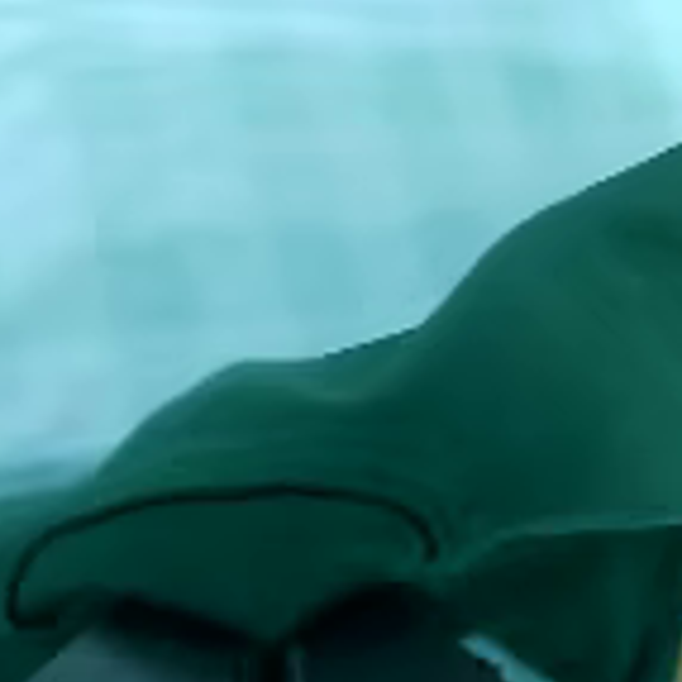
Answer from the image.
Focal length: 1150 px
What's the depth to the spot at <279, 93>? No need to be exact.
50 cm.
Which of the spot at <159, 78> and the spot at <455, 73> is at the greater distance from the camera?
The spot at <455, 73>.
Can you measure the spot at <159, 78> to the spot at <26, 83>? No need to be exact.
6 cm.
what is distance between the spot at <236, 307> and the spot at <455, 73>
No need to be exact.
18 cm.
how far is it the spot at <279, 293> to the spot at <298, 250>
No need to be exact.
2 cm.
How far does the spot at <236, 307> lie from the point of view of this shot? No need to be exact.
46 cm.
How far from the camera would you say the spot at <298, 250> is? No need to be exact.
49 cm.
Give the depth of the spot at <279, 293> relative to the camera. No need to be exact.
48 cm.
